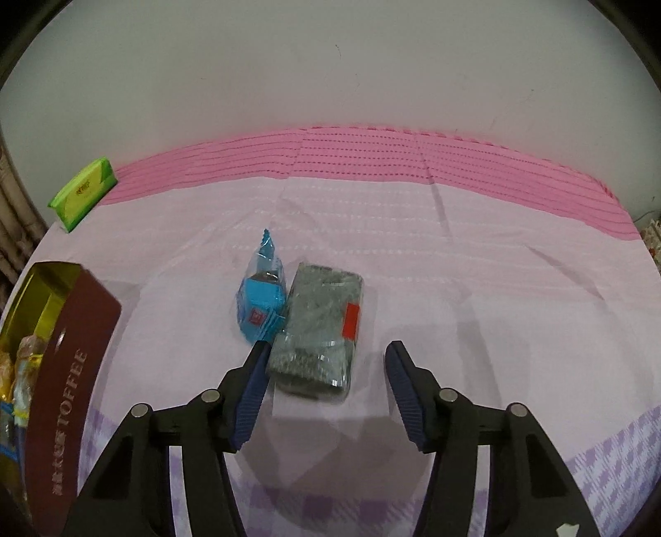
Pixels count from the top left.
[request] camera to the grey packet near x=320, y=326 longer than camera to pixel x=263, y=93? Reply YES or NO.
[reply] NO
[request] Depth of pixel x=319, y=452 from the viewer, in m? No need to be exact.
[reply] 0.10 m
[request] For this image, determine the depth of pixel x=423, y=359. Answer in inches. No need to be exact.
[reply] 5 in
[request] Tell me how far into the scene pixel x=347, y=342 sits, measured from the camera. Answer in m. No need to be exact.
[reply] 0.11 m
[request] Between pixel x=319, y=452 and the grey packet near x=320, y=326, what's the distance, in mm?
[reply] 62 mm
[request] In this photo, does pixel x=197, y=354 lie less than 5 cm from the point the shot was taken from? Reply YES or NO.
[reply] NO
